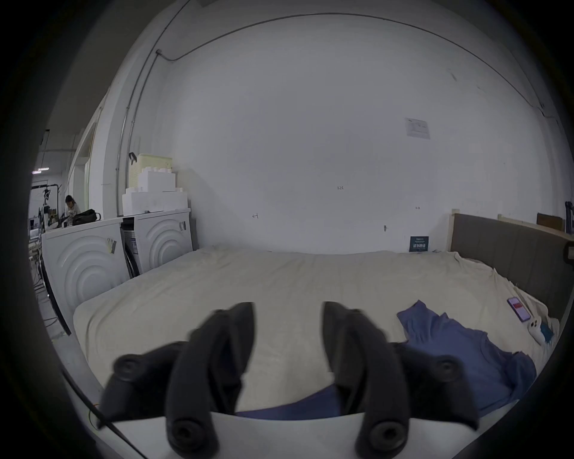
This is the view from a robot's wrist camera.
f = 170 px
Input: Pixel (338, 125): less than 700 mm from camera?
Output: No.
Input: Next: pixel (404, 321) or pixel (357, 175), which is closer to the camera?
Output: Pixel (404, 321).
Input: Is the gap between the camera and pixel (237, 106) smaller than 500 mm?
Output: No.
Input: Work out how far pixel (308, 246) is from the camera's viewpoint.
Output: 1241 mm.
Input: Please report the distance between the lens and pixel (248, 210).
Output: 1311 mm.
